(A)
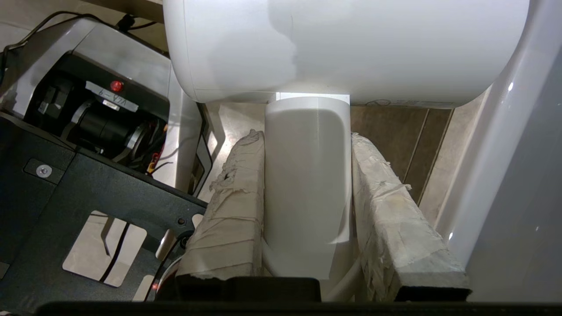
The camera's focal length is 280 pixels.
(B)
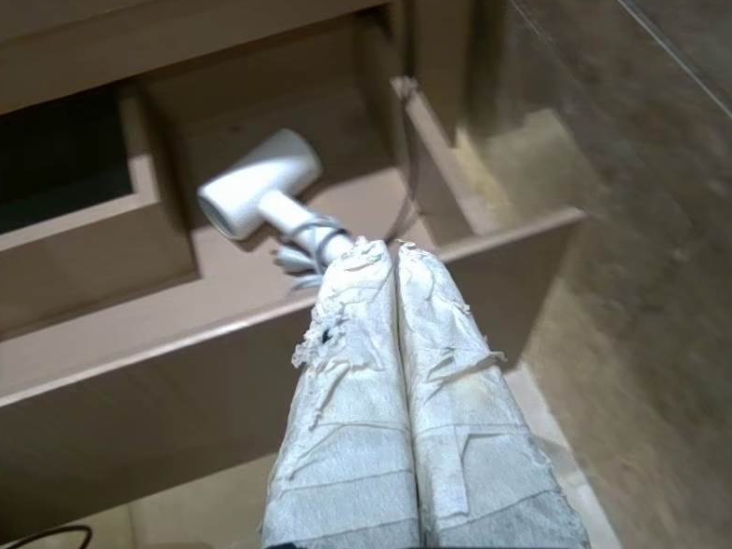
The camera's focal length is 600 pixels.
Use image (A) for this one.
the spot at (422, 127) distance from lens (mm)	510
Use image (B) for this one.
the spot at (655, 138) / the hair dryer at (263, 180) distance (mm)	368
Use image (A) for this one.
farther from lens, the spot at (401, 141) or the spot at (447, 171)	spot at (401, 141)
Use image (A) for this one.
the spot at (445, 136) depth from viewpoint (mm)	454
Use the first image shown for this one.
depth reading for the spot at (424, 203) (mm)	479
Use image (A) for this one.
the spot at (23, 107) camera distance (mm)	700
